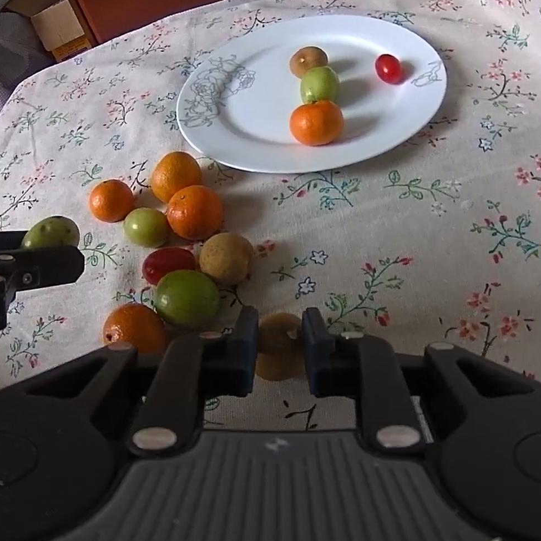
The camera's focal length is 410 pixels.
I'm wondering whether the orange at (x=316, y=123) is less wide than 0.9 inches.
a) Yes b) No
b) No
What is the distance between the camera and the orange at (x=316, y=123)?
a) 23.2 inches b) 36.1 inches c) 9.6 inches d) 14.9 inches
c) 9.6 inches
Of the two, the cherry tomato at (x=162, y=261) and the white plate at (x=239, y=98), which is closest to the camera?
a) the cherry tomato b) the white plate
a) the cherry tomato
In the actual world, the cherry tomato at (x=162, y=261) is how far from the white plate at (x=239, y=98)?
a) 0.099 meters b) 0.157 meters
b) 0.157 meters
